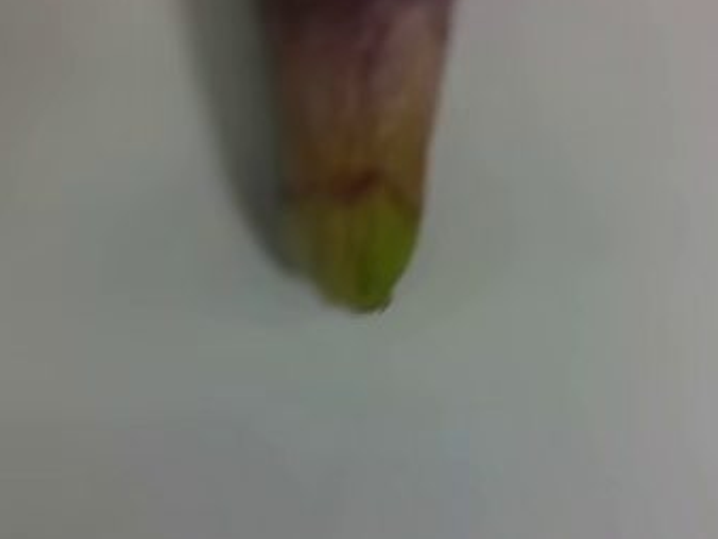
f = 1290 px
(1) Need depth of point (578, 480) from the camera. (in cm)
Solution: Roughly 27.3 cm
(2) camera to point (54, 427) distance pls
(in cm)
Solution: Roughly 25.4 cm
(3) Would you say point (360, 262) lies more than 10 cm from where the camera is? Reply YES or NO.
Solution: YES
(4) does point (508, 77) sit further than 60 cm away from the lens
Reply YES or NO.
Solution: NO
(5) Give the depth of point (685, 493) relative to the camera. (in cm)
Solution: Roughly 27.7 cm
